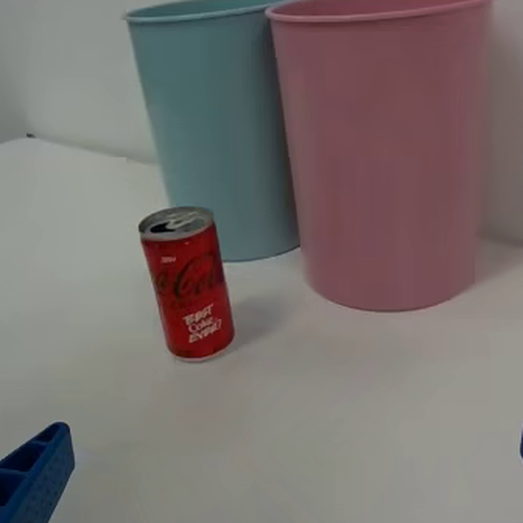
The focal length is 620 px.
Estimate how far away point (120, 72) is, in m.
0.824
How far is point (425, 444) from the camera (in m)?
0.357
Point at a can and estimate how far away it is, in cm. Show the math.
Location: (186, 284)
Endpoints: (173, 209), (201, 358)
Size in pixels = √((201 − 173)² + (358 − 209)²) = 152 px
Physical size ≈ 10.9 cm
Distance from the camera = focal length × physical size ÷ size in pixels = 620 × 10.9 ÷ 152 = 44.5 cm
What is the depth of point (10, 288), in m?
0.578
